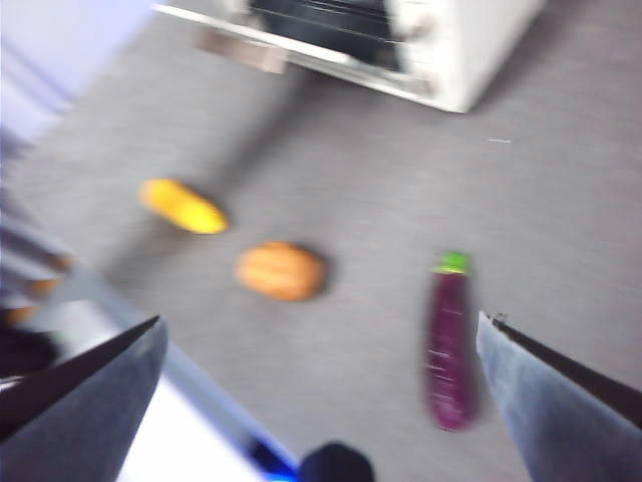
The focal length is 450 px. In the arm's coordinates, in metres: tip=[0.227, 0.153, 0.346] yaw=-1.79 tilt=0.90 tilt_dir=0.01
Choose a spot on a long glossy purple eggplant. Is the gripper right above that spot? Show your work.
Long glossy purple eggplant: at (448, 386)
Where the gripper would land: (422, 437)
Offset right in the image ≈ 0.029 m
Offset up in the image ≈ 0.037 m
Image right, in the arm's axes = (cos(yaw), sin(yaw)) = (cos(-1.79), sin(-1.79)) = (-0.217, -0.976)
Image up, in the arm's axes = (-sin(yaw), cos(yaw)) = (0.976, -0.217)
Move = offset right * image right + offset up * image up = 0.029 * (-0.217, -0.976) + 0.037 * (0.976, -0.217) = (0.030, -0.036) m
Target = tip + move = (0.227, 0.153) + (0.030, -0.036) = (0.257, 0.117) m
Distance to move = sqrt(0.030^2 + (-0.036)^2) = 0.047 m
Lined up (within 0.02 m)? 0.047 >= 0.02, so no
